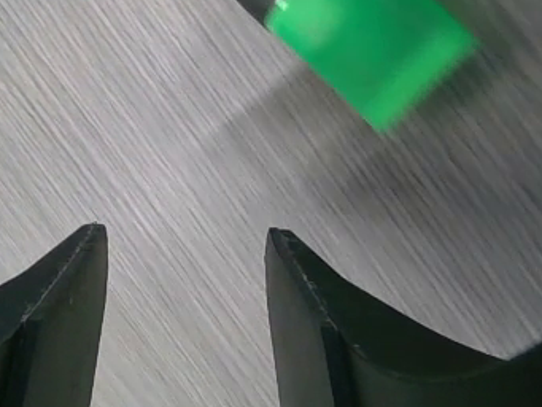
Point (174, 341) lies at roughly 22.0 centimetres from the camera.
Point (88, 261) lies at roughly 11.7 centimetres from the camera.
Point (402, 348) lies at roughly 7.9 centimetres from the camera.
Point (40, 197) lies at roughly 21.9 centimetres from the camera.
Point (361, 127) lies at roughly 14.4 centimetres from the camera.
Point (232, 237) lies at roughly 18.1 centimetres from the camera.
